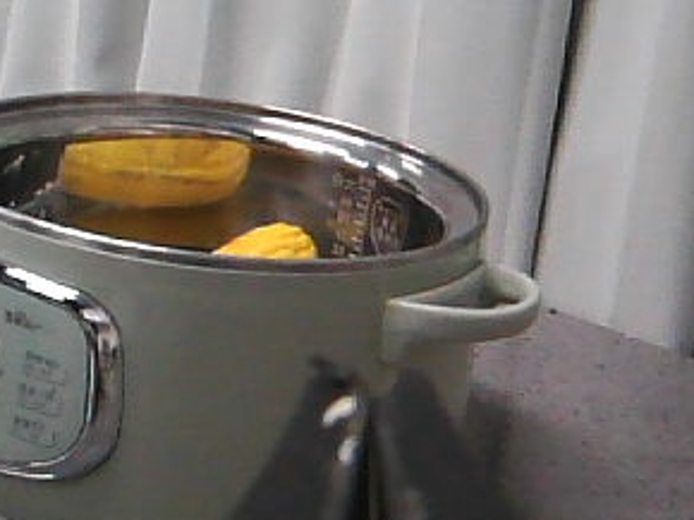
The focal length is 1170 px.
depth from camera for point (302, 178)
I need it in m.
0.601 m
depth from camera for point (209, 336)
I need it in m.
0.406 m
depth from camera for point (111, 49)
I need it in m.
0.985 m
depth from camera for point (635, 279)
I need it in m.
0.759 m
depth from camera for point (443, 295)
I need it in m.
0.442 m
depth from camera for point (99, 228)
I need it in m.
0.585 m
